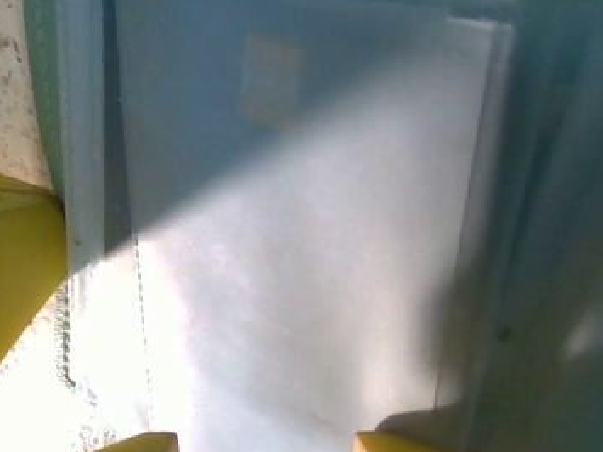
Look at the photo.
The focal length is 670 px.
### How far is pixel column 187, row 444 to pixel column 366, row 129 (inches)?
approximately 2.9in

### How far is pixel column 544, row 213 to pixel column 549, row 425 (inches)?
approximately 1.1in

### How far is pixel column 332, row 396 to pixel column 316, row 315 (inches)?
approximately 0.5in

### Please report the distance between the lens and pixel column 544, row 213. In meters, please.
approximately 0.073m

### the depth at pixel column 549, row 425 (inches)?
approximately 3.2in

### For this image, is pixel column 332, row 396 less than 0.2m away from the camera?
yep

